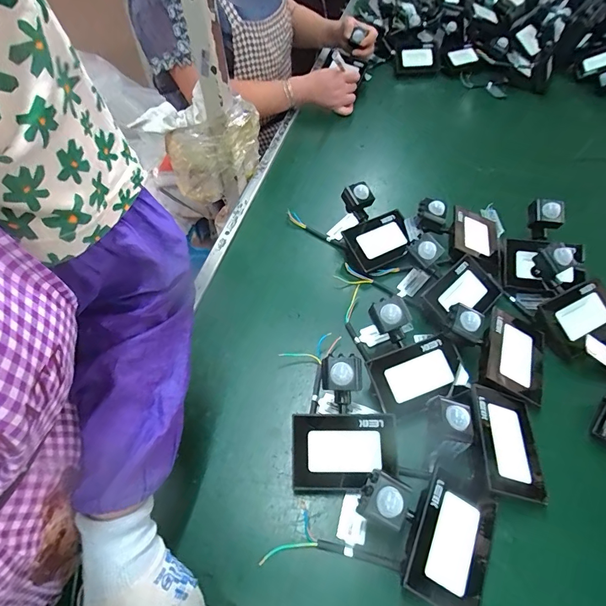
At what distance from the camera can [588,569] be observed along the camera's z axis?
360mm

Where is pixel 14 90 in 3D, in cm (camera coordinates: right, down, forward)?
(-12.8, -9.5, 17.0)

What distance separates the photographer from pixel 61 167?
0.656 feet

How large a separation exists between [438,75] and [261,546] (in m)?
1.01

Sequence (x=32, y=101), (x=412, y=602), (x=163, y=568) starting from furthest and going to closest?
1. (x=412, y=602)
2. (x=163, y=568)
3. (x=32, y=101)

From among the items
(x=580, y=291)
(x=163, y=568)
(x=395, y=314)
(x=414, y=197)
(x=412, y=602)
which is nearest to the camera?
(x=163, y=568)

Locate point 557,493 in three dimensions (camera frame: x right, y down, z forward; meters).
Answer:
(0.264, 0.199, 0.398)

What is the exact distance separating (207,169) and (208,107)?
95mm

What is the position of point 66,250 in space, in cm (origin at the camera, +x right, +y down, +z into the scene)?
(-13.5, -3.0, 21.8)

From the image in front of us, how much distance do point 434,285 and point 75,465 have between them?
43.7 centimetres

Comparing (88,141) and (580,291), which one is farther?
(580,291)

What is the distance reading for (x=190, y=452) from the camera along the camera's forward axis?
1.427 feet

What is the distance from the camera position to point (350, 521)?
393mm

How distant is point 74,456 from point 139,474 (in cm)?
5.0

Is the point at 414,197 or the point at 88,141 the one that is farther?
the point at 414,197

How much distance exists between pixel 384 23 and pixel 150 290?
1068mm

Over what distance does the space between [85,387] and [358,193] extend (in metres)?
0.45

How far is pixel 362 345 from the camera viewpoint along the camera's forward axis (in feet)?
1.66

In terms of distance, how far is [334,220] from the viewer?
642 millimetres

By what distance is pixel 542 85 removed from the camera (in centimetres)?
84.1

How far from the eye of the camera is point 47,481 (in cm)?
26.2

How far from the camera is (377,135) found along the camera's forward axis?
0.80m

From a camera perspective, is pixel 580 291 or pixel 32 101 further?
pixel 580 291
